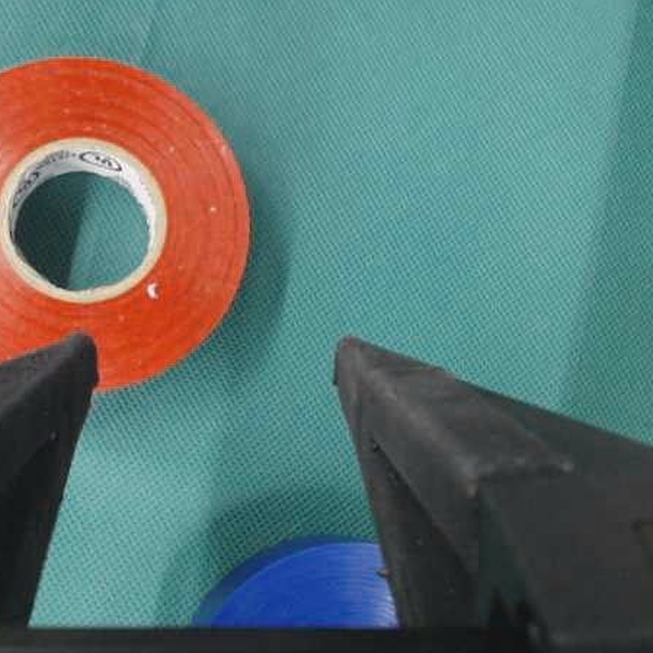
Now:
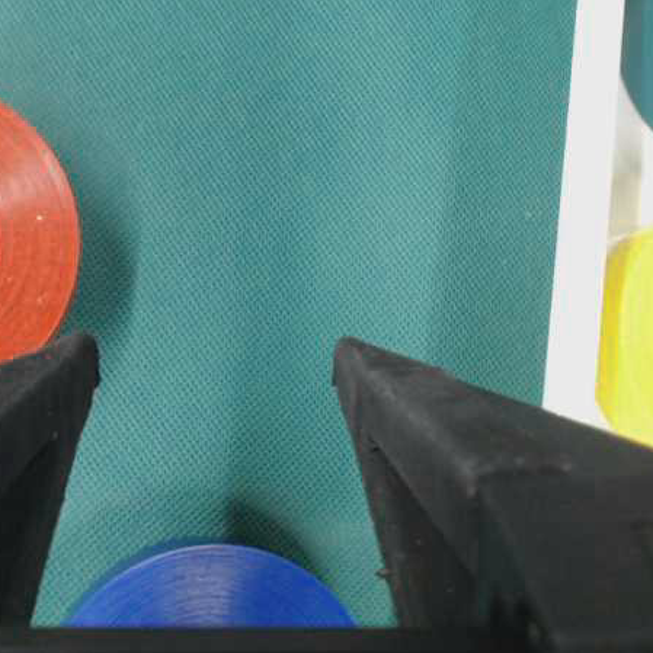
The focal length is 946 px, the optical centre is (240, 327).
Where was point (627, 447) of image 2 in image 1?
on the gripper
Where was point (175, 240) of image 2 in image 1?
[329, 241]
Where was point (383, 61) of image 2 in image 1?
[541, 79]
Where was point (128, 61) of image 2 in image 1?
[295, 61]
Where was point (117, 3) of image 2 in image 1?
[287, 3]
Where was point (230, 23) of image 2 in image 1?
[395, 31]
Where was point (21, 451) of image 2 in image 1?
on the gripper
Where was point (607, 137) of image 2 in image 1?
out of view
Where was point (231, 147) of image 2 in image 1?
[389, 153]
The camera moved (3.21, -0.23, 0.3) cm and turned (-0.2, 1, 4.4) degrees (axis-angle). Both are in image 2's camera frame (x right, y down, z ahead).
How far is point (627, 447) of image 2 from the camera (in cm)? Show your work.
In image 1: it moves with the camera, so can't triangulate
Estimated depth ≈ 9.7 cm
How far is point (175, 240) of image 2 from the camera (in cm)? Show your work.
In image 1: (329, 241)
Lens distortion: small
Corrected for the turn = (329, 241) rotated by (0.2, -1, -4.4) degrees = (305, 232)
Disparity in x = 305 - 175 = 130 px
Pixels from centre = 305 - 240 = 65 px
Depth = (focal length · move right - pixels from centre · move ahead) / disparity = (946 · 3.21 - 65 · 0.3) / 130 = (3036.66 - 19.5) / 130 = 3017.16 / 130 = 23.2 cm
